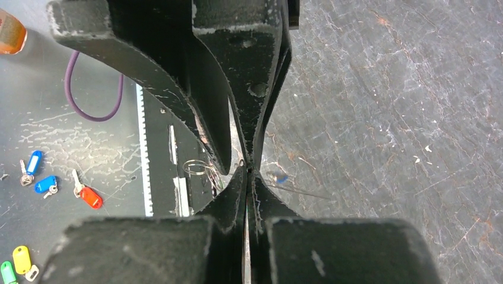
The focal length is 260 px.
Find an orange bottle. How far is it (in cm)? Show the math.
Position in the image: (13, 29)
Edge pixels: (13, 16), (13, 54)
Span in the image = 54 - 16 = 38 px
Actual span ~ 7.2 cm
Distance = focal length * actual span / span in the image = 260 * 7.2 / 38 = 49.3 cm
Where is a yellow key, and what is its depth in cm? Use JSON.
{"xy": [19, 254], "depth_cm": 46.3}
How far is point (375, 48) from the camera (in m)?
0.44
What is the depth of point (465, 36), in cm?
41.9
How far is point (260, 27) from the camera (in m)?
0.06
